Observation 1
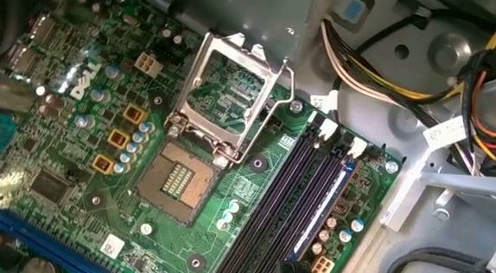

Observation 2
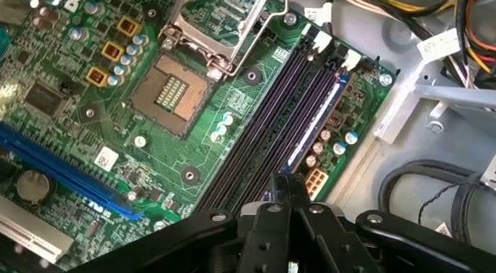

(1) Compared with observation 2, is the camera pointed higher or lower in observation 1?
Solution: higher
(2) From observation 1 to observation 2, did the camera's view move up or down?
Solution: down
